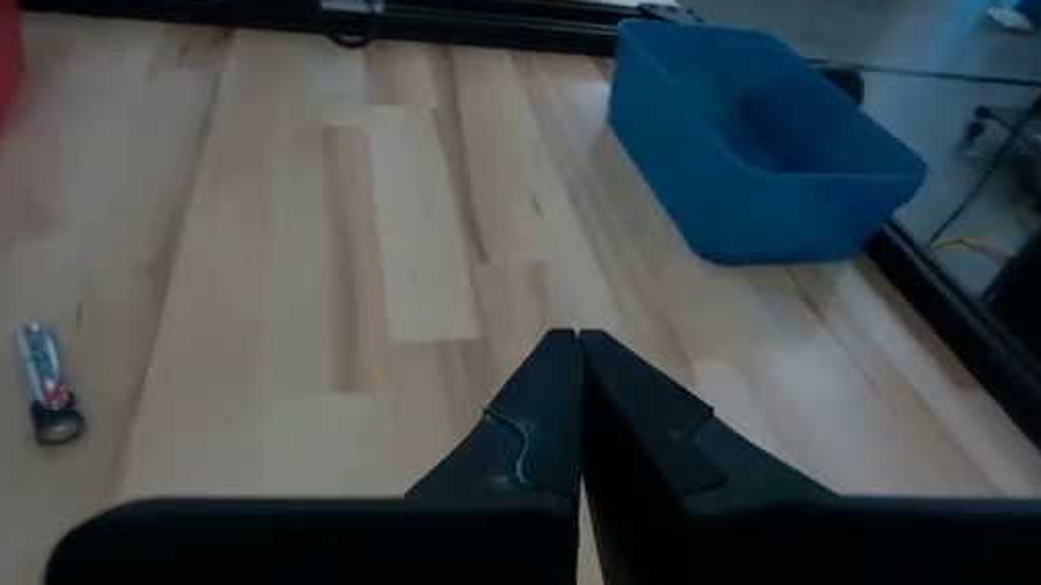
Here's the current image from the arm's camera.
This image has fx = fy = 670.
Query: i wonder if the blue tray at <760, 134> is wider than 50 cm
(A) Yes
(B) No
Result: B
